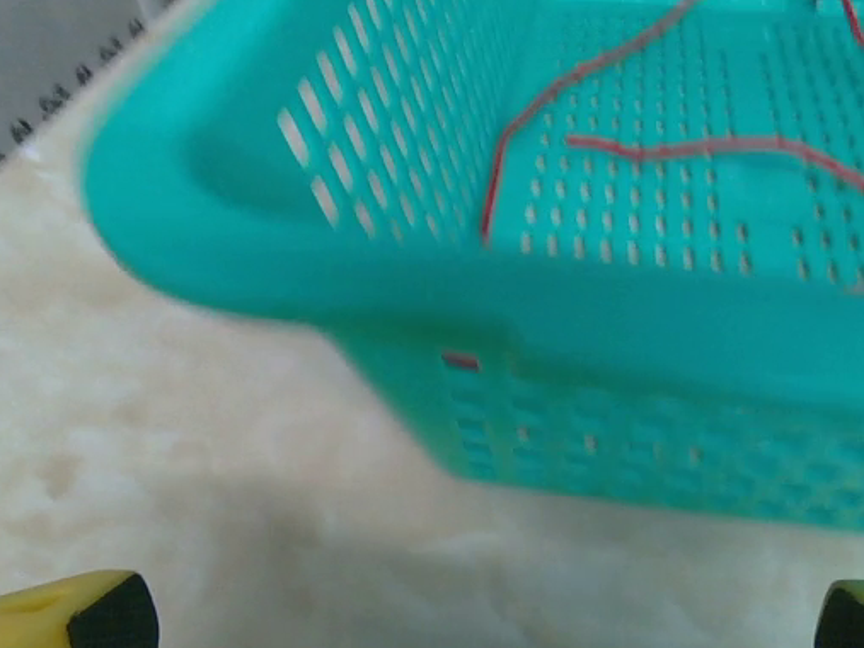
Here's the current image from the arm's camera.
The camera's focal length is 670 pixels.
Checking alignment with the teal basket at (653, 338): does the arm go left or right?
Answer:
right
